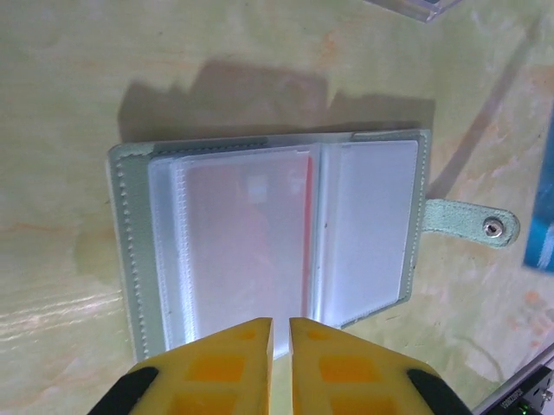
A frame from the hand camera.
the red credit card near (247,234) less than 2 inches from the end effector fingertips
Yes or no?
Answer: yes
